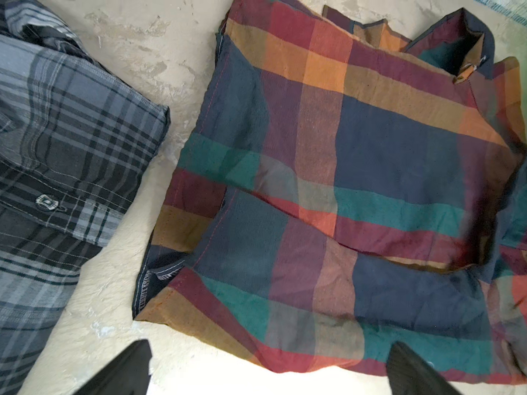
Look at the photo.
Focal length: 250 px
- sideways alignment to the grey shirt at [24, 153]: left: 16.9 cm
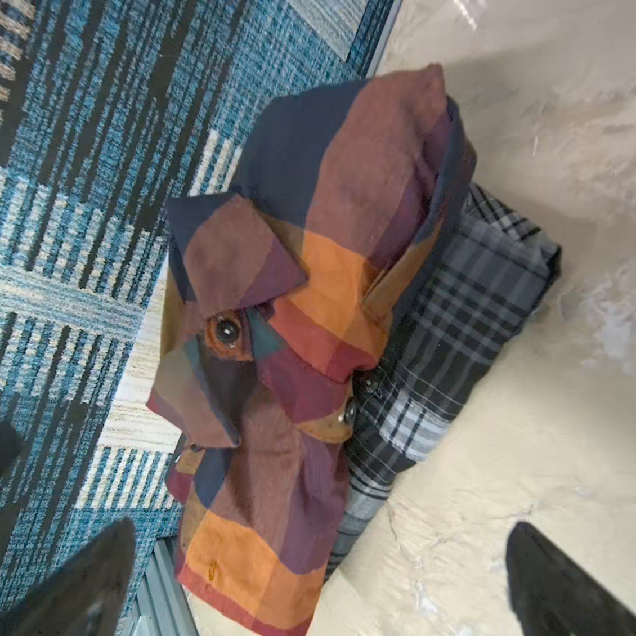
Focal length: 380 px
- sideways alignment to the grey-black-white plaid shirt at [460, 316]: right: 6.8 cm
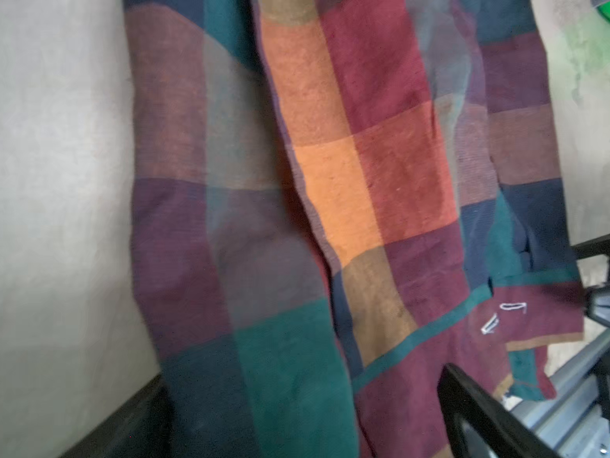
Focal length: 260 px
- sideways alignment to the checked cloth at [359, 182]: right: 2.3 cm
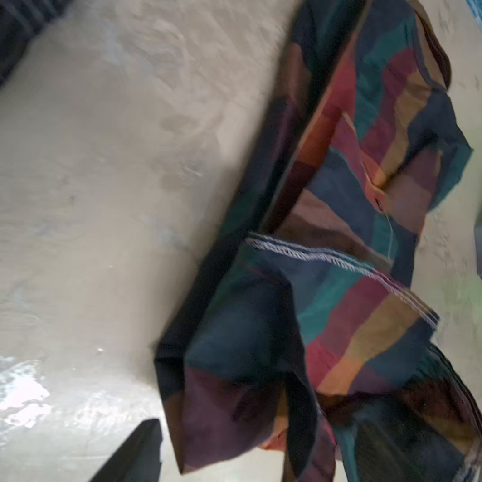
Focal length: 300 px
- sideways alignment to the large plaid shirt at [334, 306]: right: 6.5 cm
